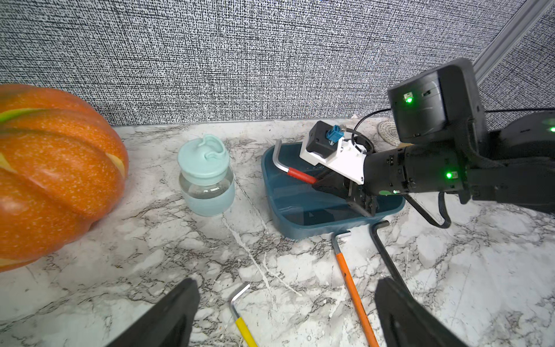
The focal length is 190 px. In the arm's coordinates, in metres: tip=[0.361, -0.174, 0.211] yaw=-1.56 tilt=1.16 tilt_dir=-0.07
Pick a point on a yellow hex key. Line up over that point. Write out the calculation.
Yellow hex key: pixel (246, 332)
Going straight down, the gripper lands at: (255, 323)
Offset right in the image ~ -0.011 m
Offset up in the image ~ -0.009 m
Image right, in the arm's axes = (cos(yaw), sin(yaw)) = (cos(-1.56), sin(-1.56)) = (0.011, -1.000)
Image up, in the arm's axes = (-sin(yaw), cos(yaw)) = (1.000, 0.011)
Move = offset right * image right + offset up * image up = -0.011 * (0.011, -1.000) + (-0.009) * (1.000, 0.011) = (-0.009, 0.011) m
New position = tip + move = (0.361, -0.174) + (-0.009, 0.011) = (0.352, -0.163) m
Distance to move = sqrt((-0.009)**2 + 0.011**2) = 0.014 m
Lined up before moving (within 0.02 m)? 0.014 < 0.02, so yes
